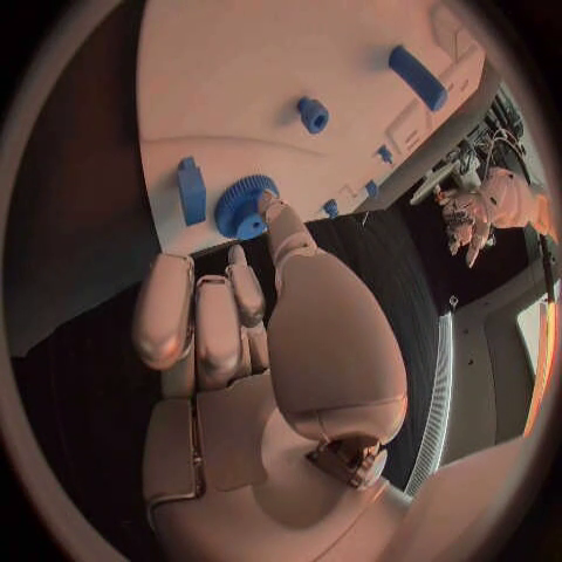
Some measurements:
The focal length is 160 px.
* **estimated depth of the short blue peg @ [314, 114]:** 0.060 metres
* **the round blue gear @ [244, 205] observed depth:** 0.120 metres
* **the round blue gear @ [244, 205] / the small blue block @ [192, 191] distance:** 0.056 metres
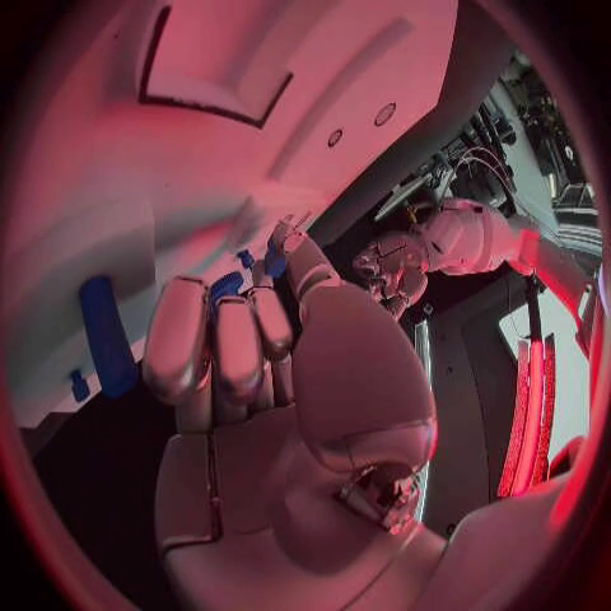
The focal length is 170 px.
* **estimated depth of point [345, 190]:** 0.224 metres
* **point [215, 239] observed depth:** 0.118 metres
* **point [316, 196] / point [323, 150] distance:** 0.071 metres
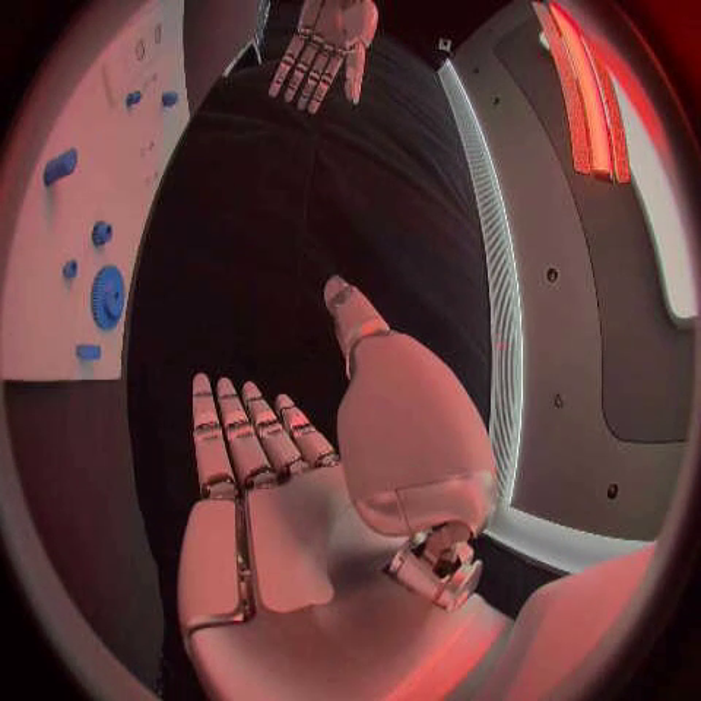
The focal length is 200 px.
* **estimated depth of point [416, 275]:** 0.817 metres
* **point [376, 257] observed depth:** 0.739 metres
* **point [354, 265] / point [376, 257] distance:** 0.105 metres
